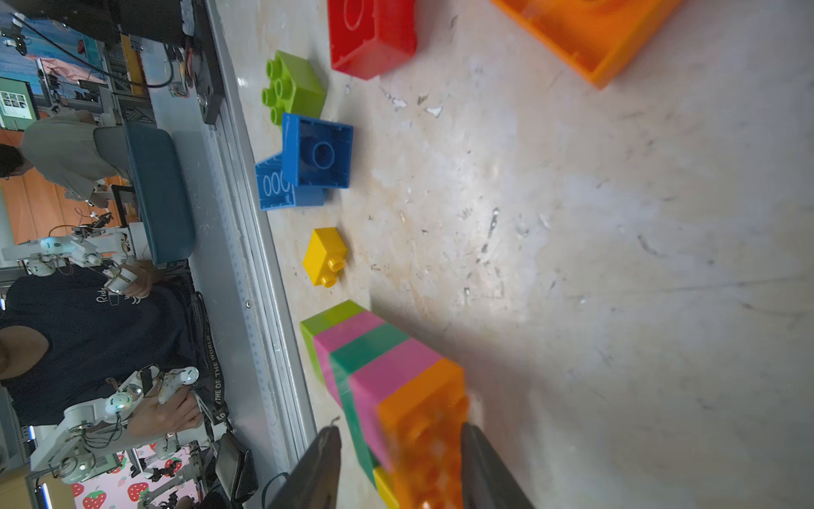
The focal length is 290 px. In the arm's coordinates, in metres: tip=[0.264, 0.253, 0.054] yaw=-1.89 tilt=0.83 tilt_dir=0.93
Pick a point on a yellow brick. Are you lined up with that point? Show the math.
Yellow brick: pixel (323, 262)
Where the gripper would land, going straight down: (403, 432)
Offset right in the image ≈ -0.103 m
Offset up in the image ≈ 0.033 m
Image right, in the arm's axes = (cos(yaw), sin(yaw)) = (cos(-1.89), sin(-1.89)) = (-0.314, -0.949)
Image up, in the arm's axes = (-sin(yaw), cos(yaw)) = (0.949, -0.314)
Move = offset right · image right + offset up · image up = -0.103 · (-0.314, -0.949) + 0.033 · (0.949, -0.314) = (0.064, 0.087) m
New position = tip + move = (0.264, 0.253) + (0.064, 0.087) = (0.328, 0.340) m
Distance to move = √(0.064² + 0.087²) = 0.108 m
Lined up (within 0.02 m)? 0.108 ≥ 0.02, so no
